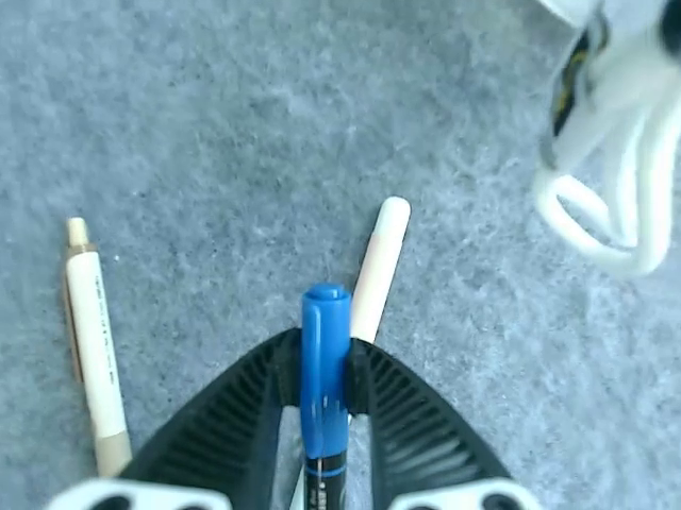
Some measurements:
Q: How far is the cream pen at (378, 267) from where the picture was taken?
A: roughly 7 in
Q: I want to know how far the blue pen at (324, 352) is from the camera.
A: roughly 5 in
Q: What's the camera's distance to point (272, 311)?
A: roughly 7 in
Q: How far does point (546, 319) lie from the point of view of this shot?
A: roughly 7 in
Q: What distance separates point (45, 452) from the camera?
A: roughly 7 in
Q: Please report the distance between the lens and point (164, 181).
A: roughly 7 in
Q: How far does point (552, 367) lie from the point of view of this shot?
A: roughly 7 in
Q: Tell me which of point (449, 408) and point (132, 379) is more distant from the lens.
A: point (132, 379)
